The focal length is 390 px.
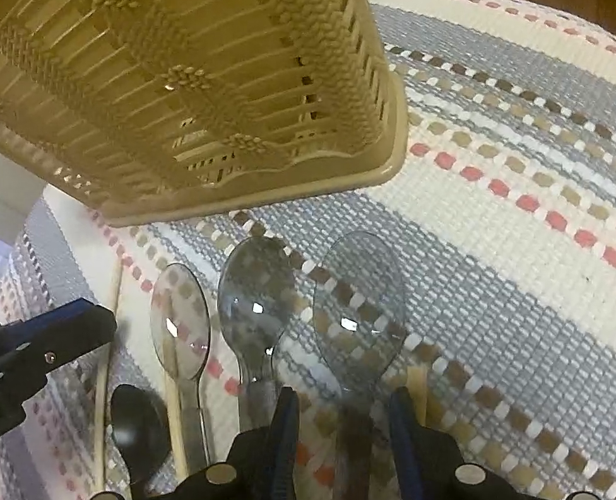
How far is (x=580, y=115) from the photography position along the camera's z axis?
0.446ft

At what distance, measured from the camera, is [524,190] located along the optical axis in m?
0.13

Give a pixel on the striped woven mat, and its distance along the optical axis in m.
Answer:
[601, 252], 0.112 m

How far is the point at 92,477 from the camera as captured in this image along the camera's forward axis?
160mm

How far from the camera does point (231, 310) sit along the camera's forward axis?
0.532ft

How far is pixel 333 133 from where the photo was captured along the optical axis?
0.14m

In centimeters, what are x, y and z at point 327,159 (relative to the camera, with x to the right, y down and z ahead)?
(0.7, -3.6, 15.1)

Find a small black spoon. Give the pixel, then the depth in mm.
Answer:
(137,435), 138 mm

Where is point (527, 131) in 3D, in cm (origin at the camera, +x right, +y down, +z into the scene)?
(9.2, -5.5, 14.3)

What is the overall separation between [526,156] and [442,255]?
2.29 inches

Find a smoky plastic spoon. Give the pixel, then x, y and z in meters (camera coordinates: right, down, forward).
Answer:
(358, 302), at (0.018, 0.019, 0.142)

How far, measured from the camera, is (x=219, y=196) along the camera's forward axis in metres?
0.18

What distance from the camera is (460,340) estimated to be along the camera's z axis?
0.398ft

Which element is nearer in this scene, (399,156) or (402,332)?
(402,332)

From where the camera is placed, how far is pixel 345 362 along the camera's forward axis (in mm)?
134

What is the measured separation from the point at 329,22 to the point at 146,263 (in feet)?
0.50

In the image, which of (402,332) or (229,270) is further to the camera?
(229,270)

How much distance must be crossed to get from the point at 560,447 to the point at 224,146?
161mm

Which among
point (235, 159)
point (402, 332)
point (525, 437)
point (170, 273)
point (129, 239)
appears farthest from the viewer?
point (129, 239)

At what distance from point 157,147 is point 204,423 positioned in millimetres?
113
